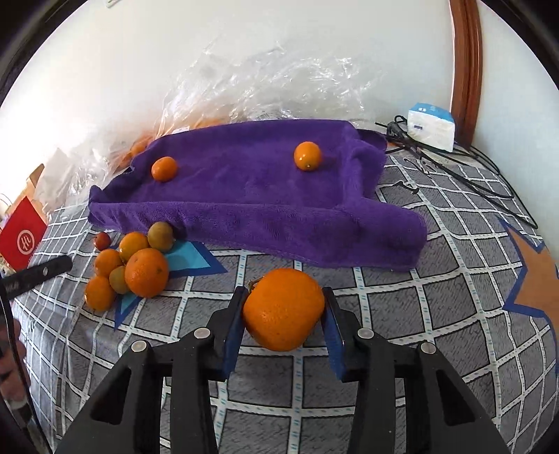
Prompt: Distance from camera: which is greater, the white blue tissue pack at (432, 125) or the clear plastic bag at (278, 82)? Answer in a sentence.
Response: Seen from the camera, of the white blue tissue pack at (432, 125) and the clear plastic bag at (278, 82) the further one is the clear plastic bag.

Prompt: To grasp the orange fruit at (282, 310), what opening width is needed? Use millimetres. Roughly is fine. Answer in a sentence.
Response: The orange fruit at (282, 310) measures 33 millimeters across.

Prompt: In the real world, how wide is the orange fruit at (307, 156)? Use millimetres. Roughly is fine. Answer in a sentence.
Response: To fit around the orange fruit at (307, 156), the fingers should spread 30 millimeters.

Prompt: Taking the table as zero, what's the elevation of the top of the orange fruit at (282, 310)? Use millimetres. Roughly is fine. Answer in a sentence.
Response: The top of the orange fruit at (282, 310) is 44 millimeters above the table.

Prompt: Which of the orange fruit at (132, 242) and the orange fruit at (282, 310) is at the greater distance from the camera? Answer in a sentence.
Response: Ranking the orange fruit at (132, 242) and the orange fruit at (282, 310) by depth, the farther comes out as the orange fruit at (132, 242).

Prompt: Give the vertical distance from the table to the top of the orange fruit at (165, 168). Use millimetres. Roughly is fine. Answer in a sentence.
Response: Measured up from the table, the highest point of the orange fruit at (165, 168) is at 35 millimeters.

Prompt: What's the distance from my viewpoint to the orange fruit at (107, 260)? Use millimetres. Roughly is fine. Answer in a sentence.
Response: The camera is separated from the orange fruit at (107, 260) by 148 millimeters.

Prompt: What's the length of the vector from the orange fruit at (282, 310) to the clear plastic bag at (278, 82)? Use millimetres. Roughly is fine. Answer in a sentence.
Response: The distance from the orange fruit at (282, 310) to the clear plastic bag at (278, 82) is 388 millimeters.

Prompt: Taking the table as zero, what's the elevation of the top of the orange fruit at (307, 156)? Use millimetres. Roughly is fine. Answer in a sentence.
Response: The top of the orange fruit at (307, 156) is 30 millimeters above the table.

